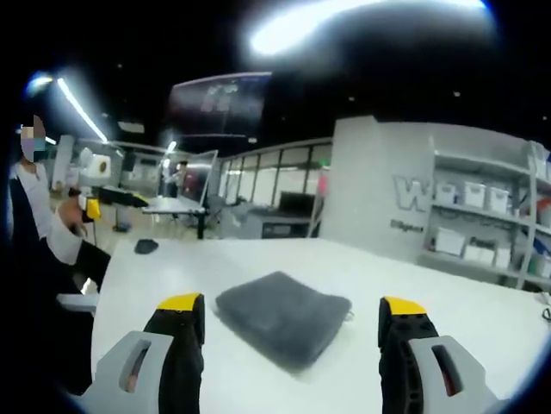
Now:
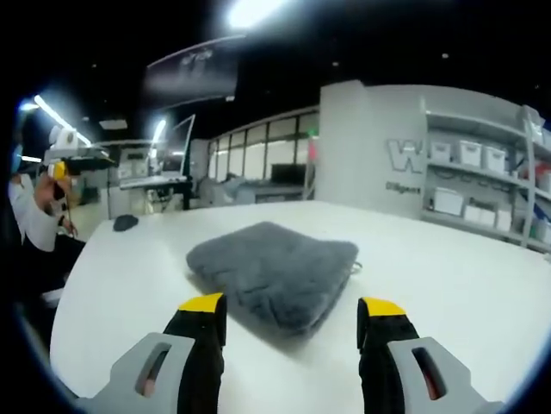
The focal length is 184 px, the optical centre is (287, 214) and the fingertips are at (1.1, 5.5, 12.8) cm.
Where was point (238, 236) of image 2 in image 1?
[255, 283]
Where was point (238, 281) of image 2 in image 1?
[257, 322]
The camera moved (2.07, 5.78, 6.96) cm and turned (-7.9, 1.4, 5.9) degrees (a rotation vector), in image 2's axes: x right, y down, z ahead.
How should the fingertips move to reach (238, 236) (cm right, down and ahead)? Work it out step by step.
Match in image 1: (255, 283)
Lens distortion: too large to triangulate
Depth: about 26.8 cm
Right of the camera: about -7.4 cm
Down from the camera: about 3.3 cm
Offset = (right, down, depth) - fingertips = (-7.4, 3.3, 26.8) - (1.1, 5.5, 12.8) = (-8.5, -2.2, 14.0) cm
Between the fingers? no
